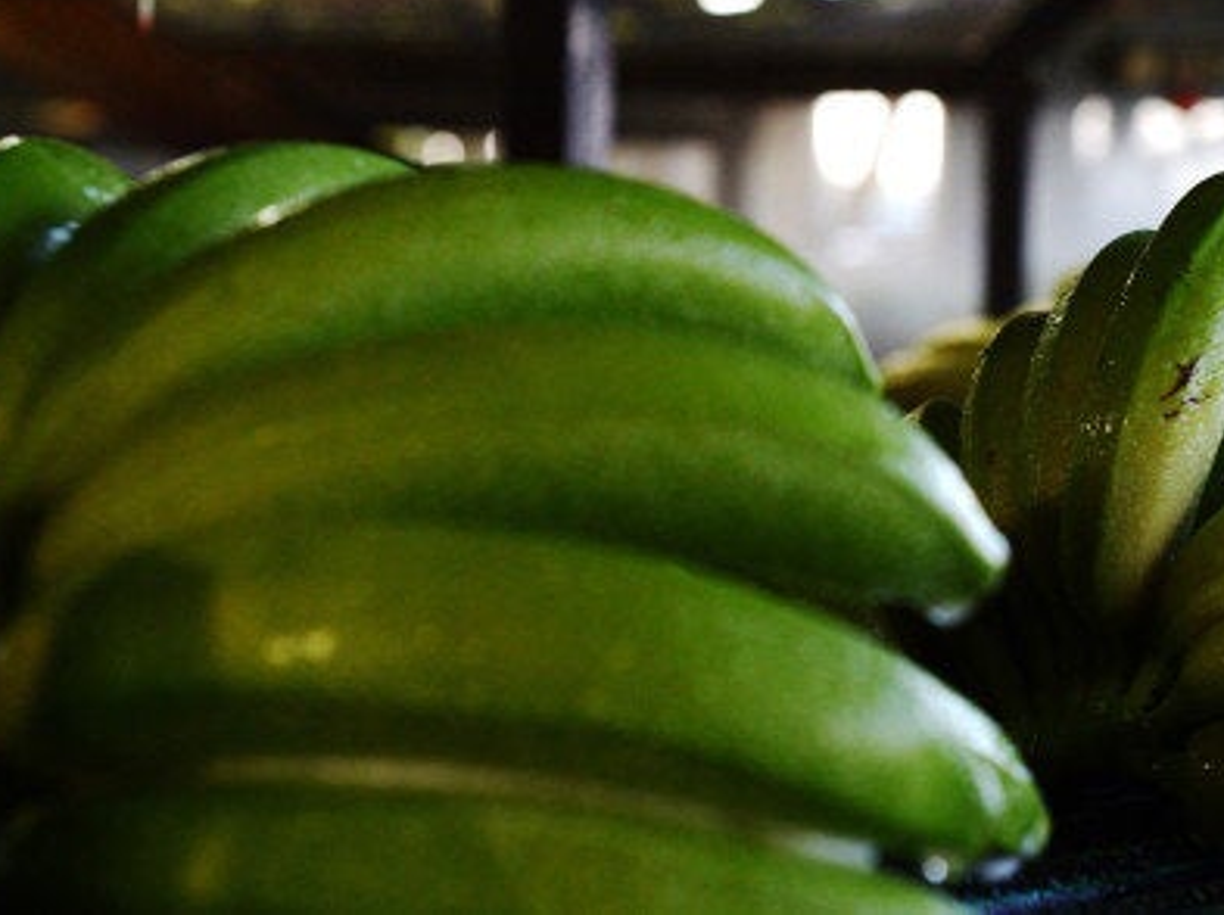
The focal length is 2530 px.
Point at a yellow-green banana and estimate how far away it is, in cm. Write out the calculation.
Pixel: (502, 680)
Edges: (17, 624), (1007, 745)
Size in pixels = √((1007 − 17)² + (745 − 624)²) = 997 px
Actual size ≈ 17.0 cm
Depth = focal length × actual size / size in pixels = 2530 × 17.0 / 997 = 43.1 cm
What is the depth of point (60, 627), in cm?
43.4
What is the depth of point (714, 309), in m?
0.47
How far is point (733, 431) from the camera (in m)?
0.45
